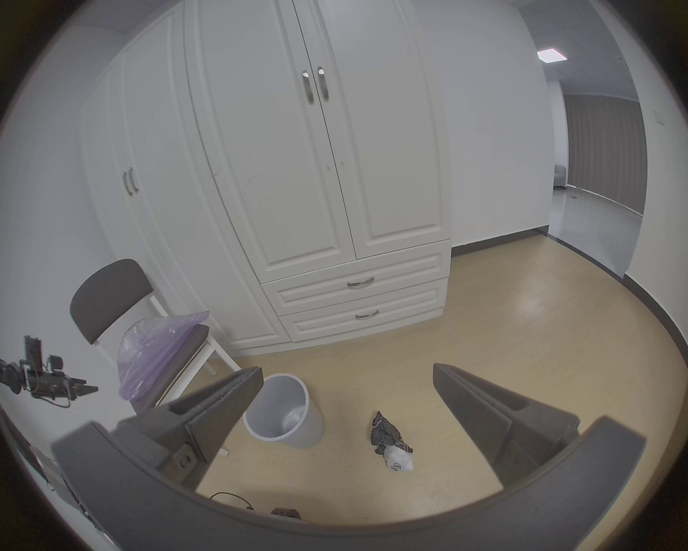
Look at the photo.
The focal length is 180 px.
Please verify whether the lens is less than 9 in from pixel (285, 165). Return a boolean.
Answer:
False
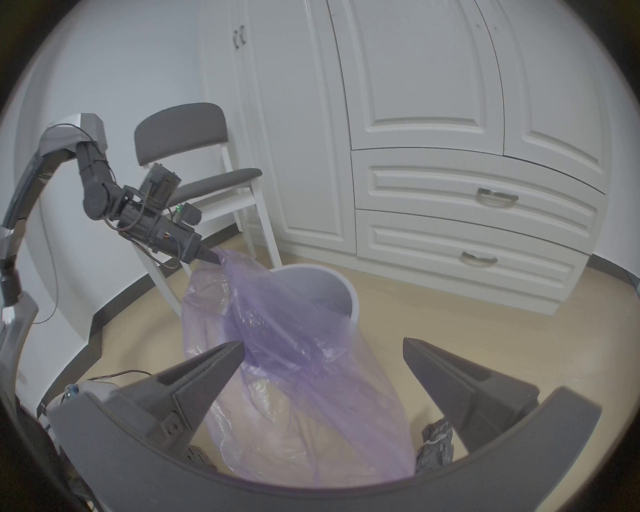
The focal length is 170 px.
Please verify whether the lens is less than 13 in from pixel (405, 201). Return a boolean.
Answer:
False
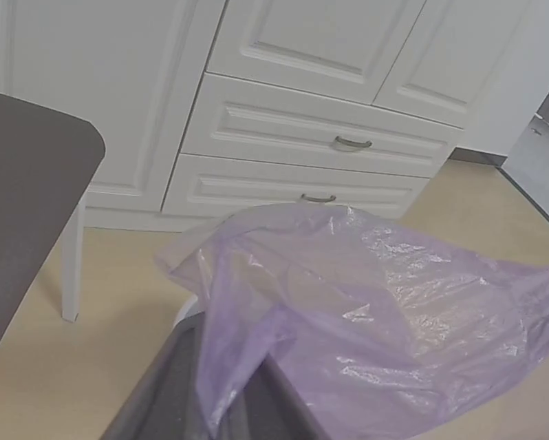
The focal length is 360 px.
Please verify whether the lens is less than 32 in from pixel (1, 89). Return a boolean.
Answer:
True
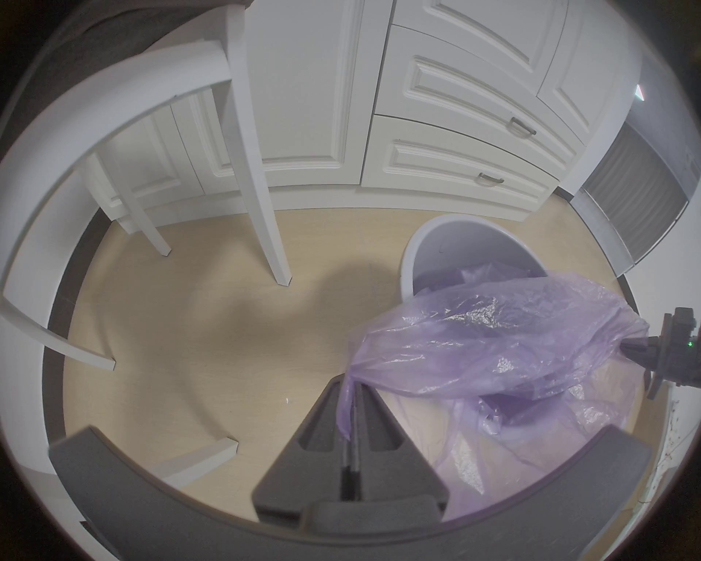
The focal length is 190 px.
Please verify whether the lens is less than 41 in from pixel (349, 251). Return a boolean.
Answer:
True
